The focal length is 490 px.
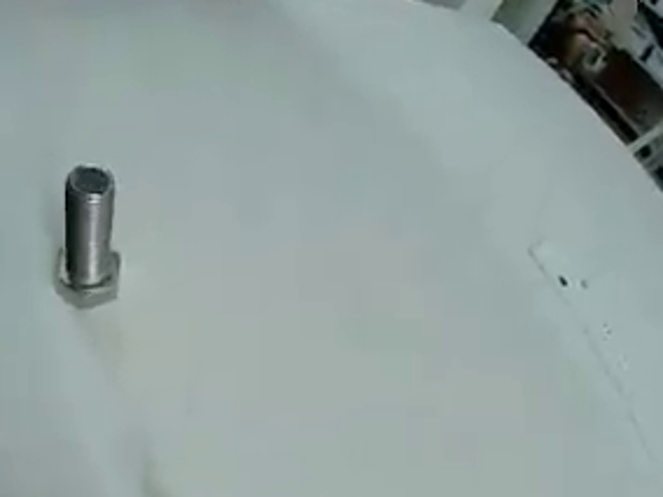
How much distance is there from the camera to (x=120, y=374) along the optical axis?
0.19 meters

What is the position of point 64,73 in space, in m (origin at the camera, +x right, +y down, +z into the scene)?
(-0.182, -0.134, 0.302)

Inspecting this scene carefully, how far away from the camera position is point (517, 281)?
35.1cm

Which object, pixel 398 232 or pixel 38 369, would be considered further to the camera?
pixel 398 232

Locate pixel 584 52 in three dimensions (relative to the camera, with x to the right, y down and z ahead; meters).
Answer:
(2.292, -1.730, 3.666)

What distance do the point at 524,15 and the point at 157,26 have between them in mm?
4023

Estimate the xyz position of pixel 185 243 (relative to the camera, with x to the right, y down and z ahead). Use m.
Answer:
(-0.074, -0.003, 0.246)

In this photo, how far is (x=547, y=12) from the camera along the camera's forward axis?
3464 mm

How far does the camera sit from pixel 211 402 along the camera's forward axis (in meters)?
0.20

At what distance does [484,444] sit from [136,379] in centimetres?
18.6

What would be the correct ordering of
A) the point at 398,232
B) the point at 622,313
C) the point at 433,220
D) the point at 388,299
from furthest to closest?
the point at 622,313 → the point at 433,220 → the point at 398,232 → the point at 388,299

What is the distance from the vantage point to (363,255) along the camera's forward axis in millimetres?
295

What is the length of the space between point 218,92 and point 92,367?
0.23 metres

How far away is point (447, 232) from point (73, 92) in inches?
10.86

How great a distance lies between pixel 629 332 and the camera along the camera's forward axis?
39.6 centimetres

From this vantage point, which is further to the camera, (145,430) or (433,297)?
(433,297)

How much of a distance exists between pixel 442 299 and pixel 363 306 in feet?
0.20

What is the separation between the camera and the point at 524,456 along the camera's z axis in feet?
0.84

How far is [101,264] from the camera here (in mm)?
195

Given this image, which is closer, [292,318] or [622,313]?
[292,318]

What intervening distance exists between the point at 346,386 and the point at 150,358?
0.10m

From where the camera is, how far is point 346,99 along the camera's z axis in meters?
0.41

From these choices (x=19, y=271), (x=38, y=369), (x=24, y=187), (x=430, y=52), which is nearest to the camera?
(x=38, y=369)
